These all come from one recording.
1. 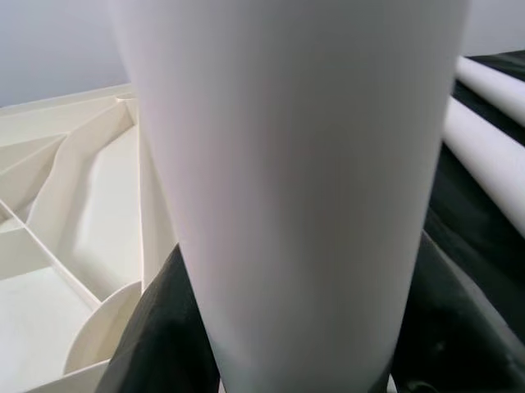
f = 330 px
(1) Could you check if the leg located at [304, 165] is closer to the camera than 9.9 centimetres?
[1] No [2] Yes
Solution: [2]
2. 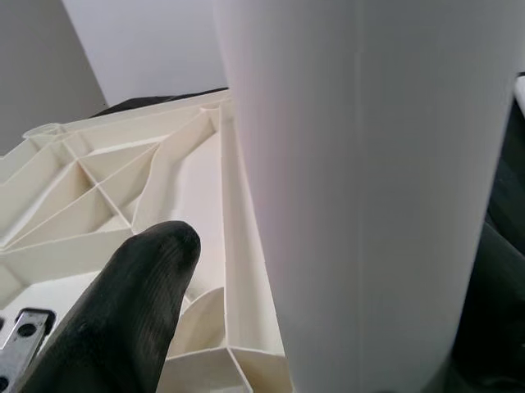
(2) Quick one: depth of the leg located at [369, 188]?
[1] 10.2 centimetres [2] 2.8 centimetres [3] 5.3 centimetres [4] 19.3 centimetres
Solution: [3]
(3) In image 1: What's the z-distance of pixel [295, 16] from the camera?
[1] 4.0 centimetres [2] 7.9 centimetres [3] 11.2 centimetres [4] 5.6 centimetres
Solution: [1]
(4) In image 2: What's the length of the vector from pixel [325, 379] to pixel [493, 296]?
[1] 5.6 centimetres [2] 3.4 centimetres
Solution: [2]
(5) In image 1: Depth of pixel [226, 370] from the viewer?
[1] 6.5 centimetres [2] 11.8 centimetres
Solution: [1]
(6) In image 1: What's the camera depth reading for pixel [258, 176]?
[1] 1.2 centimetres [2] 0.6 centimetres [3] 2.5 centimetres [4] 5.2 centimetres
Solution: [4]
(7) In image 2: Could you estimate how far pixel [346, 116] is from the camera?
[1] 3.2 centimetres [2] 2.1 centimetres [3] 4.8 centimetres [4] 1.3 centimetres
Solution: [3]
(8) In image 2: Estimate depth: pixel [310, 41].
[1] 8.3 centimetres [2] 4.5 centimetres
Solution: [2]
